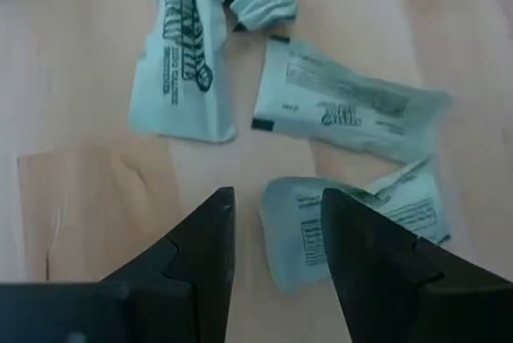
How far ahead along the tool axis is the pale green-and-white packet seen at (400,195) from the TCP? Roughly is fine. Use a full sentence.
Ignoring sideways offset, the pale green-and-white packet seen at (400,195) is ahead of the fingertips along the gripper's axis by 13 mm.
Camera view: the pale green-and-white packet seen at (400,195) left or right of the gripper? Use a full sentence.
In this image, the pale green-and-white packet seen at (400,195) sits on the gripper's right.
